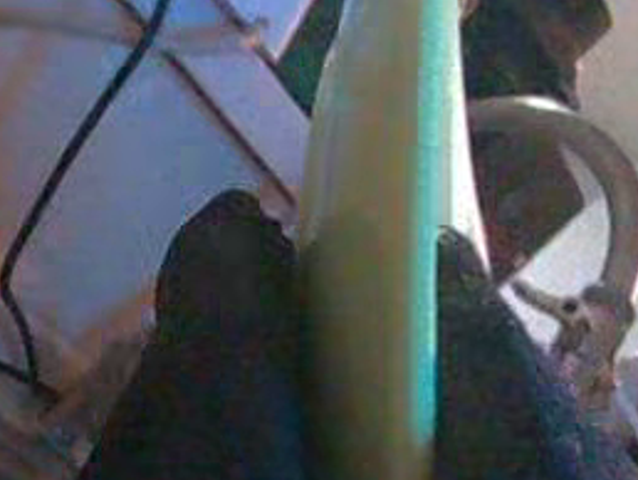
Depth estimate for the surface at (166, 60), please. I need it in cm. 53.8 centimeters
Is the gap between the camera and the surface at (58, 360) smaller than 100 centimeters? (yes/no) yes
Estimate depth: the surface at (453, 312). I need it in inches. 2.9 inches
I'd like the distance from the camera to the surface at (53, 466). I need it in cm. 56.6 centimeters
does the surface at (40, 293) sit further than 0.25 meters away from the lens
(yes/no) yes
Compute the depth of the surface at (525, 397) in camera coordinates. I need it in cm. 6.6 centimeters
